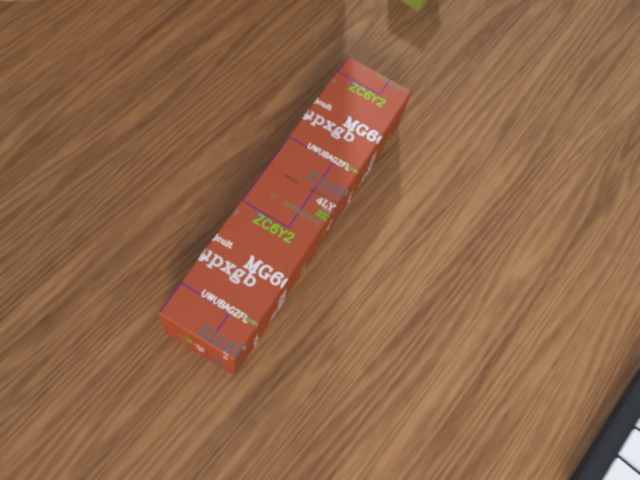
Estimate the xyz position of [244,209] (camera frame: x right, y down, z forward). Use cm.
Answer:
(-4.0, -1.6, 34.4)

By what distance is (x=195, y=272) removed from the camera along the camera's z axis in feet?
1.073

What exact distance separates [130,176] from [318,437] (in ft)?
0.605

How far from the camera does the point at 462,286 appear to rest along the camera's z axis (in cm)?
38.1

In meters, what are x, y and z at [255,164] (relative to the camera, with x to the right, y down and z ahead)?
(-0.039, -0.046, 0.399)

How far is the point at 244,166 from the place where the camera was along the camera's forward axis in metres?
0.397

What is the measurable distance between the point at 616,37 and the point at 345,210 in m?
0.249

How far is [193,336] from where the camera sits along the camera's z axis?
1.042 ft

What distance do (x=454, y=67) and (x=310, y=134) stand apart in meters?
0.137

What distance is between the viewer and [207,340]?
1.030 ft

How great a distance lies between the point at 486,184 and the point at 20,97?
29.2cm

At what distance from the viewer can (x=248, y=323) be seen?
0.319 meters

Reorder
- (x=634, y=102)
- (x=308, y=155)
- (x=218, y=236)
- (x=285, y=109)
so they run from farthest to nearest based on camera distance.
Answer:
(x=634, y=102), (x=285, y=109), (x=308, y=155), (x=218, y=236)

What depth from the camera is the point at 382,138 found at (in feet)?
1.243

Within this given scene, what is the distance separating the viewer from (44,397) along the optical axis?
332mm

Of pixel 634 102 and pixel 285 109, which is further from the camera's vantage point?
pixel 634 102

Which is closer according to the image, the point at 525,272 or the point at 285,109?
the point at 525,272

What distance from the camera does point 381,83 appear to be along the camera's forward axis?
1.268 feet

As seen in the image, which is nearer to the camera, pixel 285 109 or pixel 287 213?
pixel 287 213

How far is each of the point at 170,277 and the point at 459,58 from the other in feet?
0.804

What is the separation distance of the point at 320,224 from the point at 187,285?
75 millimetres

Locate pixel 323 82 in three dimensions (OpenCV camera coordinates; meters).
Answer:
(0.002, -0.103, 0.429)

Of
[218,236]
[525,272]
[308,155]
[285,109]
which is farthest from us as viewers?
[285,109]
